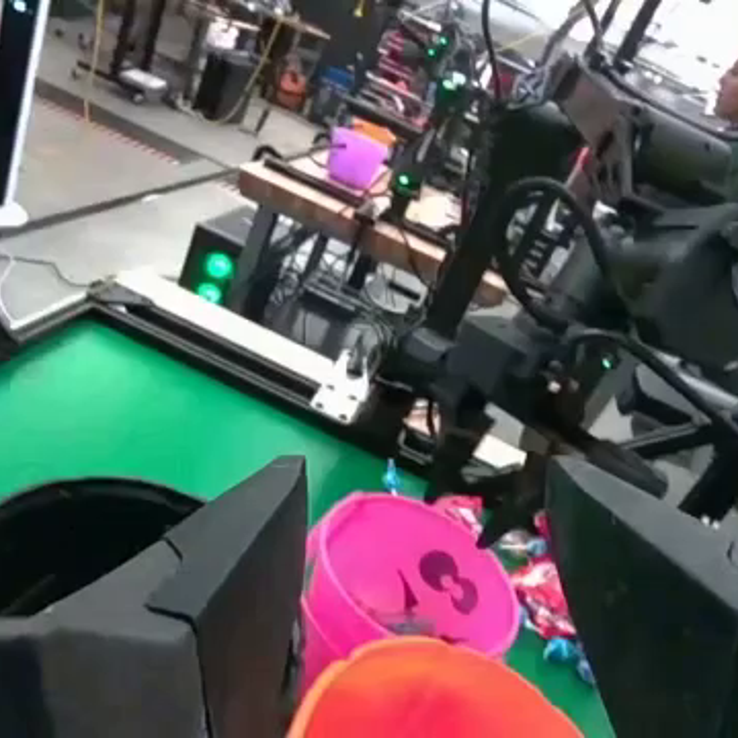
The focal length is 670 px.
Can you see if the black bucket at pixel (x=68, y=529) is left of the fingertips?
yes

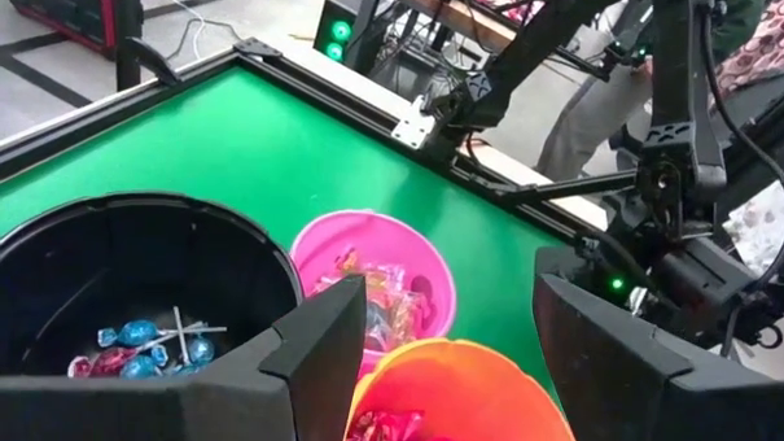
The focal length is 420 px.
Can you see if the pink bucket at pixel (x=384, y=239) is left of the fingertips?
yes

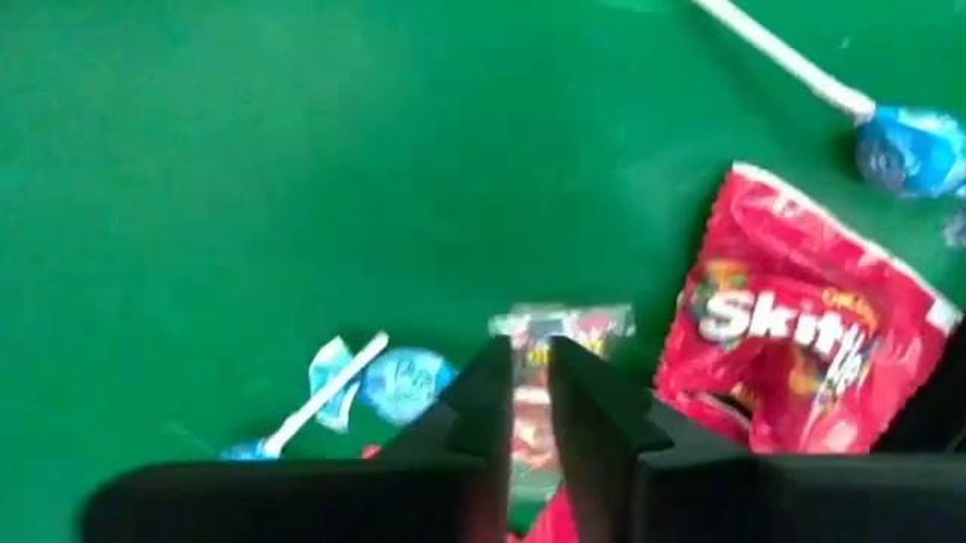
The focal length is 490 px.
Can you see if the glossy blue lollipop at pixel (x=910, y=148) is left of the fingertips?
no

